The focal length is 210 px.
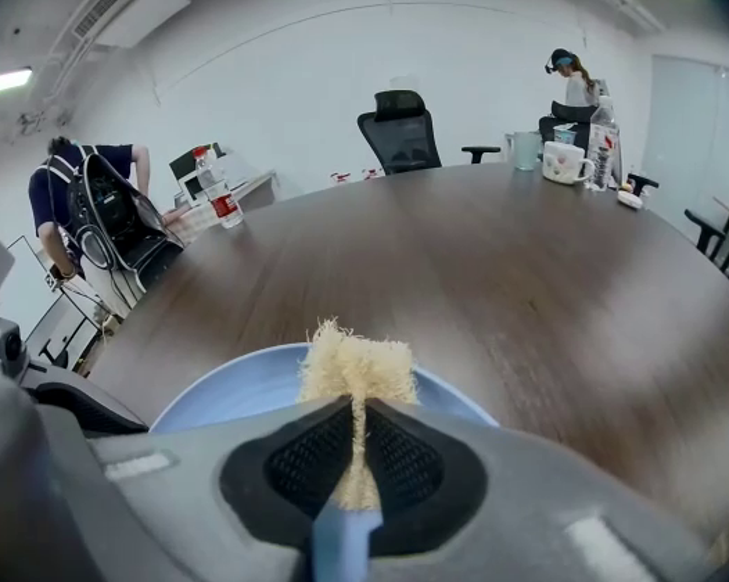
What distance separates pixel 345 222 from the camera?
36.3 cm

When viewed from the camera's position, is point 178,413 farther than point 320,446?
Yes

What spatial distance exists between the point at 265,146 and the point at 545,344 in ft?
9.216

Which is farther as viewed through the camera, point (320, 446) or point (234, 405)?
point (234, 405)

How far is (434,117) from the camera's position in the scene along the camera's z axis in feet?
6.222

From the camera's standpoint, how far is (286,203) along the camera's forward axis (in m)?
0.561

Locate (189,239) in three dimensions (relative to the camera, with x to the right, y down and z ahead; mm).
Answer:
(-1529, -467, 1479)

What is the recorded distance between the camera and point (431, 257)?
0.242m

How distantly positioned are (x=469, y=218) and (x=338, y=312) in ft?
0.823

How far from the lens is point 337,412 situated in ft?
0.293

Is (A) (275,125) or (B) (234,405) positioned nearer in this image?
(B) (234,405)

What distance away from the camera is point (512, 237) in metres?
0.246

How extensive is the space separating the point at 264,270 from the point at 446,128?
2.688 metres

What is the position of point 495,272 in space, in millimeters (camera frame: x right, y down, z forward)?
(138, -20, 204)

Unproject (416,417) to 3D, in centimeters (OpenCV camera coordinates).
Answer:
(2.1, 5.1, 7.6)

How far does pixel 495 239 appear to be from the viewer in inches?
9.81

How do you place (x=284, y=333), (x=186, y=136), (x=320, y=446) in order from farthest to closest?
(x=186, y=136) → (x=284, y=333) → (x=320, y=446)

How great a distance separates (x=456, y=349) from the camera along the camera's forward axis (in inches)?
5.90

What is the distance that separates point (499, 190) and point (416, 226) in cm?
24.4

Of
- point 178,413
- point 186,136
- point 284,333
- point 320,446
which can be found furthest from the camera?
point 186,136

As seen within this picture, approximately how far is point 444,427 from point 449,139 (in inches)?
110.78

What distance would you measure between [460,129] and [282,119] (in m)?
1.999

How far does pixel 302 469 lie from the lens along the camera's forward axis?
2.42 inches
